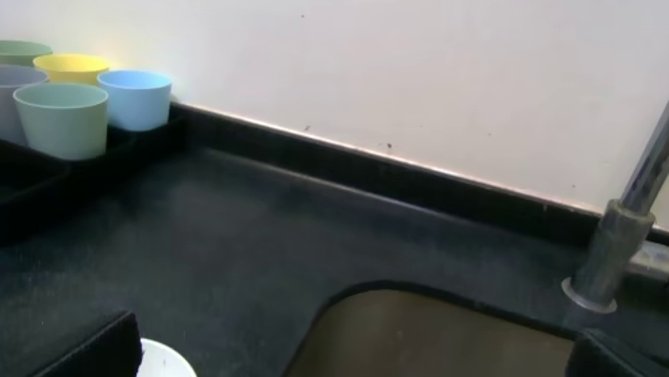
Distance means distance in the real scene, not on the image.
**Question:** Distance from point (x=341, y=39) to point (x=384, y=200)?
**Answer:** 184 mm.

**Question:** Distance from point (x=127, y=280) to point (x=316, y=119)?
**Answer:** 267 mm.

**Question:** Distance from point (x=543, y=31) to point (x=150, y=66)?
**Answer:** 450 mm.

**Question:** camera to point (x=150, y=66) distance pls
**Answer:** 554 mm.

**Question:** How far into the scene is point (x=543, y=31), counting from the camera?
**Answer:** 416 mm.

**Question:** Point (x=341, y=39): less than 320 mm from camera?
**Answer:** Nope.

